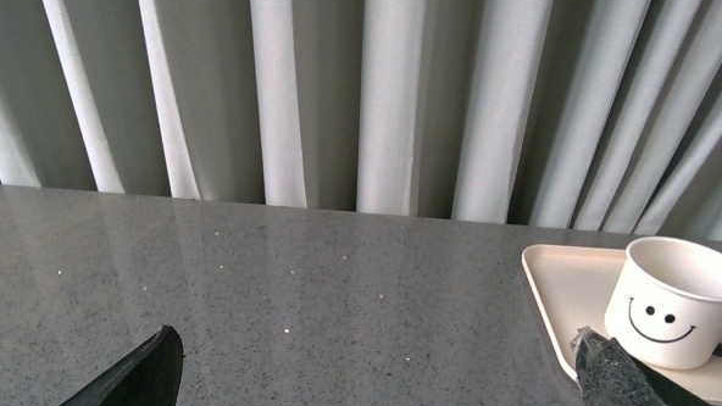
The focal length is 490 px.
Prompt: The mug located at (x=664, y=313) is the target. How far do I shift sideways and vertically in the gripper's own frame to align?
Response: 26.4 centimeters to the right; 17.8 centimeters down.

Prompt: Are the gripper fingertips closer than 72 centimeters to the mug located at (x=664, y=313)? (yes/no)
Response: Yes.

